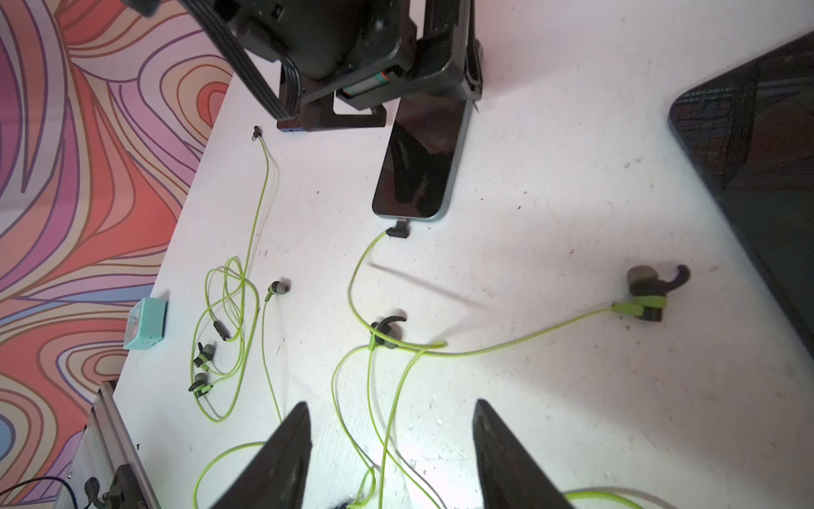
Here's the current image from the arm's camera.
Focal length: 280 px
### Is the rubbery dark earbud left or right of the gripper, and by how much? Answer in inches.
0.2 inches left

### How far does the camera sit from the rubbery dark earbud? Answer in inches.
approximately 8.5 inches

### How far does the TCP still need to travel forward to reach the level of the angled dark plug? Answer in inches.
approximately 6.2 inches

